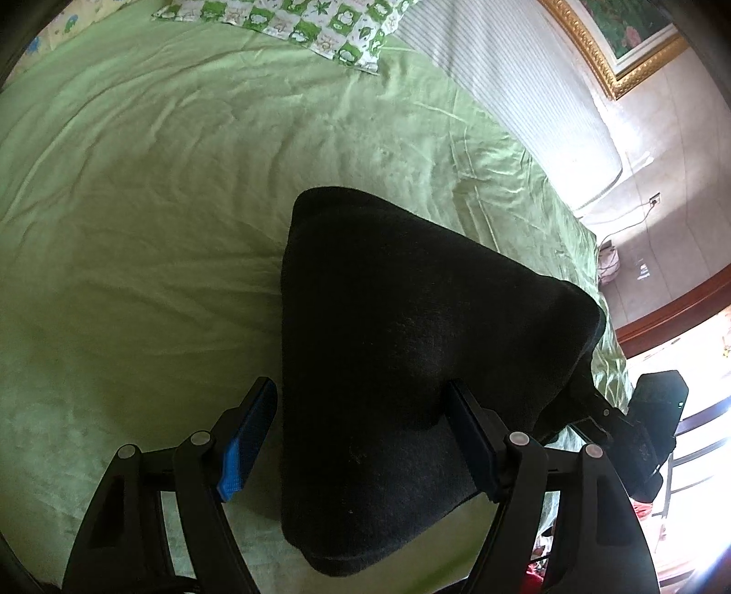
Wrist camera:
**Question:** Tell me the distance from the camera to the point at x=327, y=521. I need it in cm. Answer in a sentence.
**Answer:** The camera sees the point at x=327, y=521 at a depth of 8.0 cm.

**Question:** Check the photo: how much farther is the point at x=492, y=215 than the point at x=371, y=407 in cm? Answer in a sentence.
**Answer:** Taking the point at x=371, y=407 as the reference, the point at x=492, y=215 is farther away by 24.3 cm.

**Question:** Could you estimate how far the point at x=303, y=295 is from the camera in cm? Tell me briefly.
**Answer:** The camera depth at the point at x=303, y=295 is 11.3 cm.

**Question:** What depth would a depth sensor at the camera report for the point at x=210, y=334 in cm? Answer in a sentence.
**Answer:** The photo places the point at x=210, y=334 at a depth of 12.1 cm.

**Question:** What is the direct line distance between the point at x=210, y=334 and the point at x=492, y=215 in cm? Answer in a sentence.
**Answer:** Measured point to point, the point at x=210, y=334 and the point at x=492, y=215 are 36.2 cm apart.

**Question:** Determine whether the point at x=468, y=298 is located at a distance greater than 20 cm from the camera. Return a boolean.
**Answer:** False

